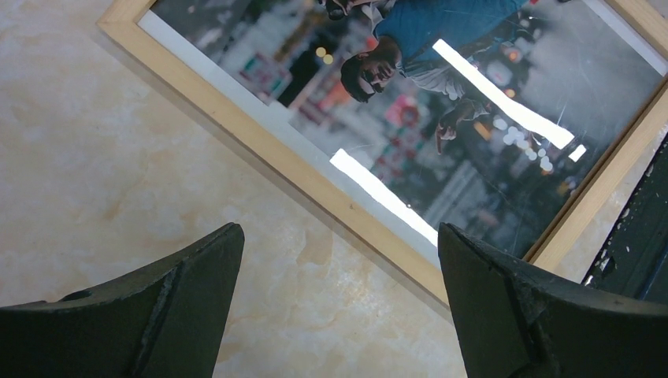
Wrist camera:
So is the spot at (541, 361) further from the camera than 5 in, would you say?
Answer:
no
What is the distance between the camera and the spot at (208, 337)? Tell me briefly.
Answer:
4.3 in.
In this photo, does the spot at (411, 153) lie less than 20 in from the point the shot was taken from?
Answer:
yes
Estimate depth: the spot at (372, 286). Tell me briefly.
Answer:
12.2 in, roughly.
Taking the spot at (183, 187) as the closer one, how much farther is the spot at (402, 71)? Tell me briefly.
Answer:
2.0 in behind.
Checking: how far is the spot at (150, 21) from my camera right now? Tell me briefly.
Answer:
Estimated at 11.6 in.
